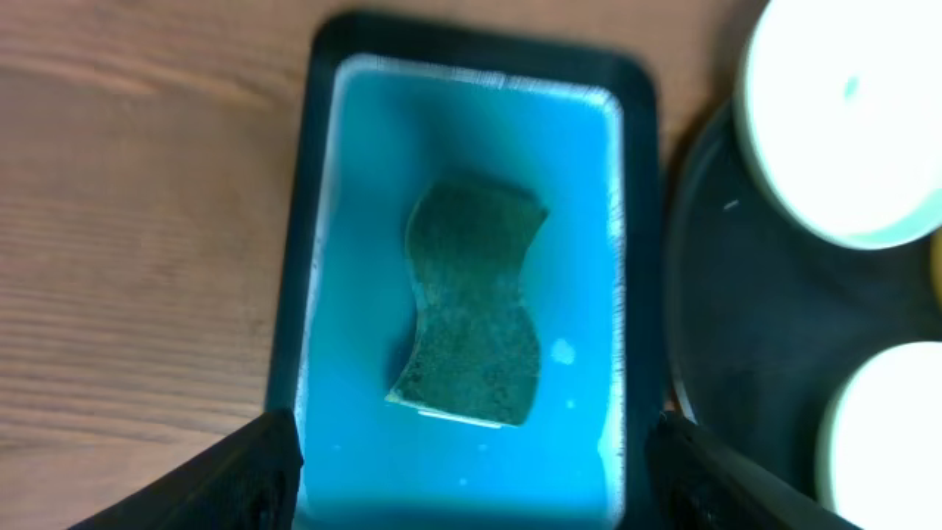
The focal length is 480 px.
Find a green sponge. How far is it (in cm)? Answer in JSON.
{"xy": [468, 377], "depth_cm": 23.0}
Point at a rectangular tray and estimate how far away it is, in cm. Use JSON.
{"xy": [439, 102], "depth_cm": 28.0}
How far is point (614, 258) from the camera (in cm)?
28.2
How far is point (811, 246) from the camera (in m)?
0.311
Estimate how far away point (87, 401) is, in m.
0.224
